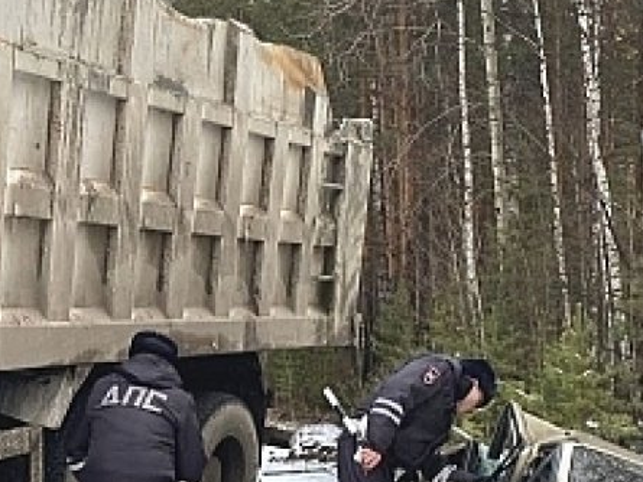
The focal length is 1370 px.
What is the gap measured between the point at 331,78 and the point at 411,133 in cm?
163

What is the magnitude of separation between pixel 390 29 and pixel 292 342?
10320 millimetres

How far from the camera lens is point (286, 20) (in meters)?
20.2

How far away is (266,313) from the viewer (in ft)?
28.2

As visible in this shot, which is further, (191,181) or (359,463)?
(191,181)

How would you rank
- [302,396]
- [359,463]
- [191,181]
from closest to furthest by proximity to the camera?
[359,463] < [191,181] < [302,396]

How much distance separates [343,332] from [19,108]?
4097 mm

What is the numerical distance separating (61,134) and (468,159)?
11307mm

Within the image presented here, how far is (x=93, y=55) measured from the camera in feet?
21.6

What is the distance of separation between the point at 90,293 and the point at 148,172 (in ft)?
2.51

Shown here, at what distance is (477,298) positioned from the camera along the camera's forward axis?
50.0 feet

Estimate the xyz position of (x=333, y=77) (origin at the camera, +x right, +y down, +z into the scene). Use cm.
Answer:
(16, -236, 2019)

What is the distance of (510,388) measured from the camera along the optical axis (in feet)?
40.5

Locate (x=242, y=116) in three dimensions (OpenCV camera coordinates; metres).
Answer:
(-0.46, -0.71, 7.98)

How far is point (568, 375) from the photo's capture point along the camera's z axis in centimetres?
1143

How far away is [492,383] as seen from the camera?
6.26 m

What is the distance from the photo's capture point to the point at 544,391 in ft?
38.3

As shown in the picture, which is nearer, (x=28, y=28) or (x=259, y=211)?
(x=28, y=28)

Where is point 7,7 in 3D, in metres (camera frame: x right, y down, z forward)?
(-1.35, -1.00, 5.97)

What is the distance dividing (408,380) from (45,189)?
188 cm

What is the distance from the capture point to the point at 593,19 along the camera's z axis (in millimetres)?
15792

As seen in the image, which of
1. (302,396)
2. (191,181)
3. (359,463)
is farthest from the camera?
(302,396)

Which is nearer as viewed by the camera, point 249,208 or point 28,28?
point 28,28
